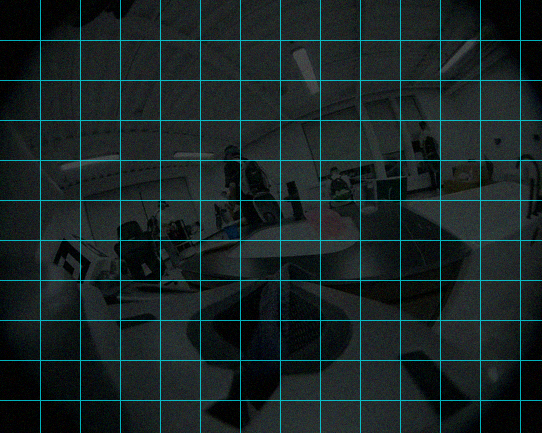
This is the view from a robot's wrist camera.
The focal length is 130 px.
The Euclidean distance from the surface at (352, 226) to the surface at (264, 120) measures 12.3ft.
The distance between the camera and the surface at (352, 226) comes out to 1.2ft.
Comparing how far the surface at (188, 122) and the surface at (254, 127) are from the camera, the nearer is the surface at (188, 122).
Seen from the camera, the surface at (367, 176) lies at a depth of 9.5ft.
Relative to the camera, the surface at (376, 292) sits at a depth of 0.5ft.
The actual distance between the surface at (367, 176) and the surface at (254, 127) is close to 11.2ft.
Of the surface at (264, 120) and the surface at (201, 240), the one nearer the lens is the surface at (264, 120).
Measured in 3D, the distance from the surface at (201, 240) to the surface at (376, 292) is 16.1ft.
